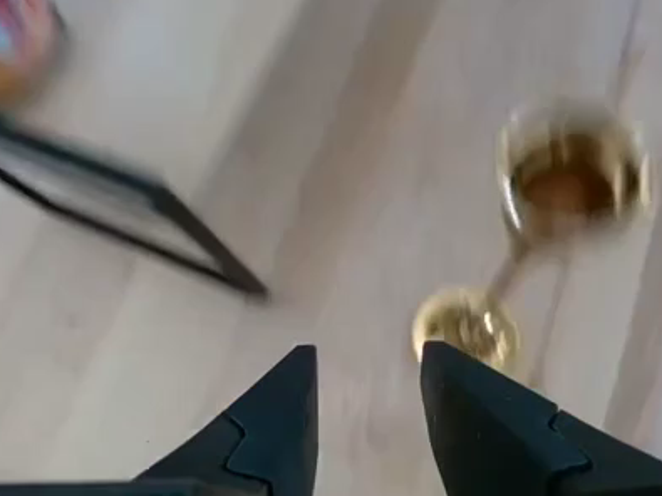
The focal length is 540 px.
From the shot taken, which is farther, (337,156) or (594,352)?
(337,156)

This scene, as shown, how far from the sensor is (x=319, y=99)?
432mm

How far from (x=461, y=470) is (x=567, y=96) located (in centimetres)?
38.2

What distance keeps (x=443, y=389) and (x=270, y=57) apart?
1.343ft

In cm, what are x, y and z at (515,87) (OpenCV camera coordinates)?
(13.7, -11.9, 41.1)

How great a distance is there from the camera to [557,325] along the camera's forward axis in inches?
13.99

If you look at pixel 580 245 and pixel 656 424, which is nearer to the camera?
pixel 656 424

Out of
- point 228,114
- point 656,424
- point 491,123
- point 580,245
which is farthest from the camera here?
point 228,114

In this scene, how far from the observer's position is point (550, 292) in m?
0.362

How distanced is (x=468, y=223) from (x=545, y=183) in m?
0.061

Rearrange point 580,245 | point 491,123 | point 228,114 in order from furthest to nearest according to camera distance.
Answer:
point 228,114, point 491,123, point 580,245

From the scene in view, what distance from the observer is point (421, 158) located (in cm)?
40.5

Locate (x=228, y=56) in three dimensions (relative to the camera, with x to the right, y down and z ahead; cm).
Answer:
(-8.6, -16.1, 45.9)

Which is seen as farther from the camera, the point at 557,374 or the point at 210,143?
the point at 210,143

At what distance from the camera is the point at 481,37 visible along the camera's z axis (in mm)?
428

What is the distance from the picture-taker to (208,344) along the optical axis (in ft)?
1.263

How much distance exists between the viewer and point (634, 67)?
0.403 meters

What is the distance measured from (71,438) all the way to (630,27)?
0.510 meters

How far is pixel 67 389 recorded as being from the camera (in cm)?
39.0

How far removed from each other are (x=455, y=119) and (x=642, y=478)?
0.378 metres

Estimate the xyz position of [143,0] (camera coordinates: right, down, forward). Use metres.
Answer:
(-0.171, -0.224, 0.492)

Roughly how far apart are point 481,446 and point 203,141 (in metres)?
0.398

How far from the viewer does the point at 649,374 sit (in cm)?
33.9
